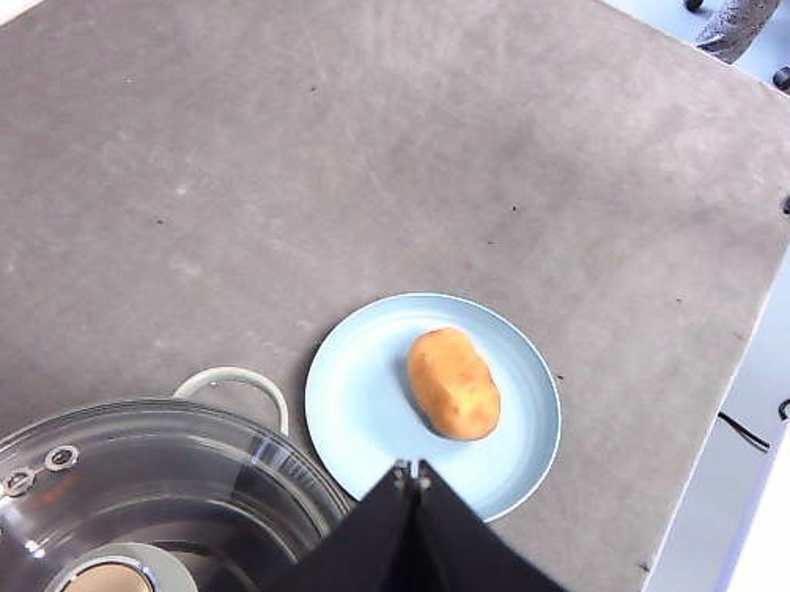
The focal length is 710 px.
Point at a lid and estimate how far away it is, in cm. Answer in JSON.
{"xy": [150, 510], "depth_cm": 42.7}
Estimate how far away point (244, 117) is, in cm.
70.4
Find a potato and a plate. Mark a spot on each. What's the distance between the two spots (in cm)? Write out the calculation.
Potato: pixel (457, 394), depth ≈ 51.7 cm
Plate: pixel (365, 424), depth ≈ 55.0 cm
Gap across the image ≈ 7.3 cm
Depth gap = 55.0 - 51.7 = 3.3 cm
Straight-line distance = √(gap across the image² + depth gap²) = √(7.3² + 3.3²) = 8.0 cm
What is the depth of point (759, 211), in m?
0.732
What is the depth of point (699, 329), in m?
0.646
